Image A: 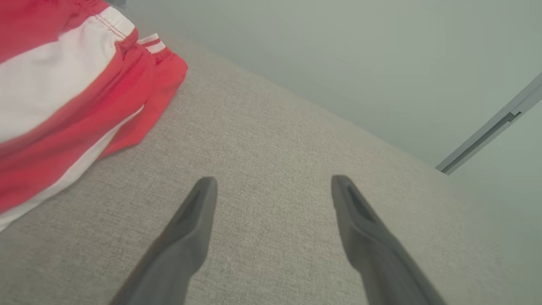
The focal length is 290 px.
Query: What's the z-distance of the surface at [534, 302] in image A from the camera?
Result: 36.0 cm.
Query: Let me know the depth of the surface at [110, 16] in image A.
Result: 20.9 cm.
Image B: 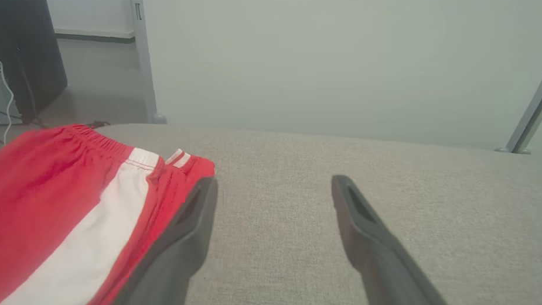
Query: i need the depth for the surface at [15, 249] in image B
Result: 17.4 cm.
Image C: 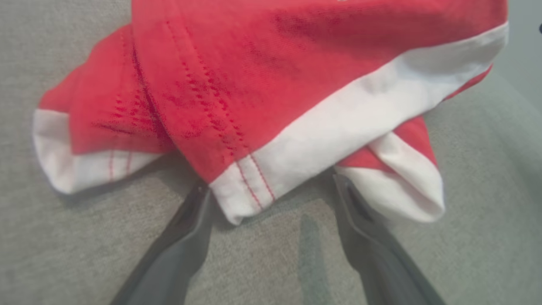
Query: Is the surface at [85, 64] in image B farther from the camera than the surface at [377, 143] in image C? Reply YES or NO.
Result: YES.
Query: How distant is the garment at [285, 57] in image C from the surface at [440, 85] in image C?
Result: 7.1 cm.
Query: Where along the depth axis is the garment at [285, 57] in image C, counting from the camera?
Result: 9.4 cm.
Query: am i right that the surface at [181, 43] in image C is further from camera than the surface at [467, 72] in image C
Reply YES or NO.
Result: NO.
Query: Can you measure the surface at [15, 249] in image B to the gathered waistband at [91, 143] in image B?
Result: 10.1 cm.
